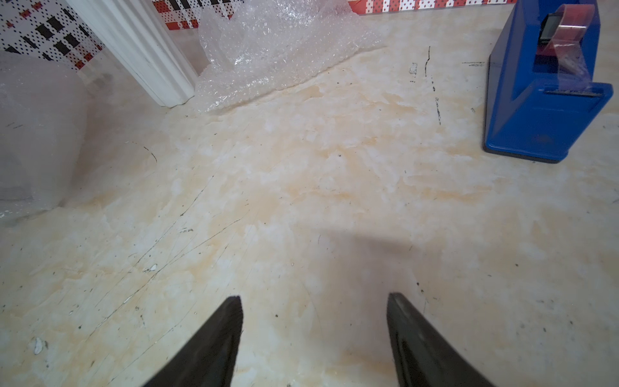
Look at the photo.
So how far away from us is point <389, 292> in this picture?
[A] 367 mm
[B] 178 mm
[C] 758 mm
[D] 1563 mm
[B] 178 mm
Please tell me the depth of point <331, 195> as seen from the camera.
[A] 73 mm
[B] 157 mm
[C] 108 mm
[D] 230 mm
[D] 230 mm
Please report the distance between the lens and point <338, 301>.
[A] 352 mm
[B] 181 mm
[B] 181 mm
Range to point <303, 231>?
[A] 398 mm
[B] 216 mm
[B] 216 mm
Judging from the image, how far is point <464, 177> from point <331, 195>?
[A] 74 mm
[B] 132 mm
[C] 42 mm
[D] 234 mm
[B] 132 mm
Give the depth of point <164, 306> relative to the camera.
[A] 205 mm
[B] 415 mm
[A] 205 mm
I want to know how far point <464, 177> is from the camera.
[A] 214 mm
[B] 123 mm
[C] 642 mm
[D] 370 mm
[A] 214 mm
